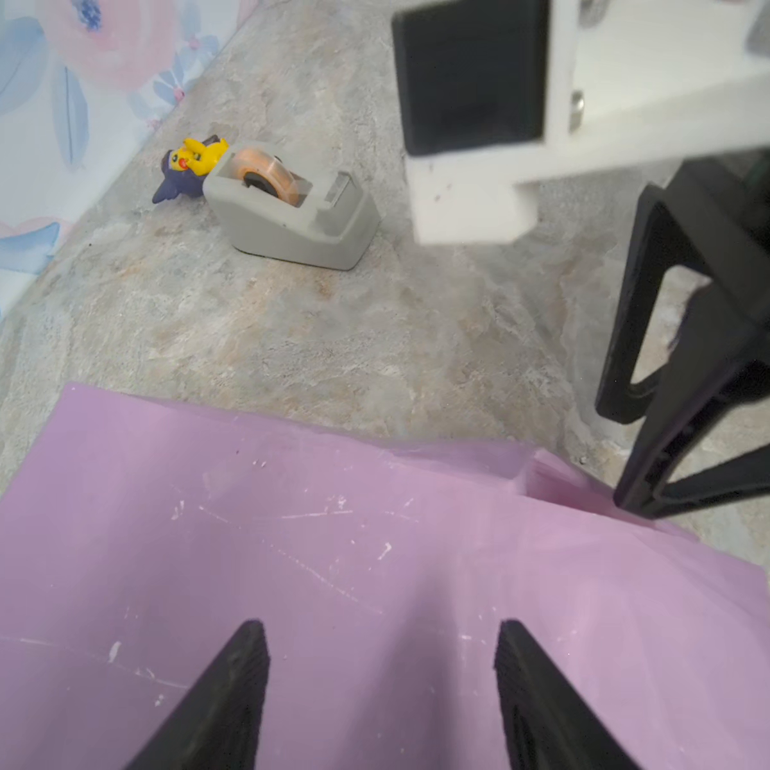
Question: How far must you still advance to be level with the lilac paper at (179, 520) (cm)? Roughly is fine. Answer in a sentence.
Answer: Ignoring sideways offset, the lilac paper at (179, 520) is ahead of the fingertips along the gripper's pointing direction by 7 centimeters.

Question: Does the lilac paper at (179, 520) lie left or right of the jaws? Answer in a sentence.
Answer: To reach the lilac paper at (179, 520), the hand has to go left.

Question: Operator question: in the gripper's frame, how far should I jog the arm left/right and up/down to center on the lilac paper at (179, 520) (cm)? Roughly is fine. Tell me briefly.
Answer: Move the gripper 8 centimeters left and 3 centimeters down.

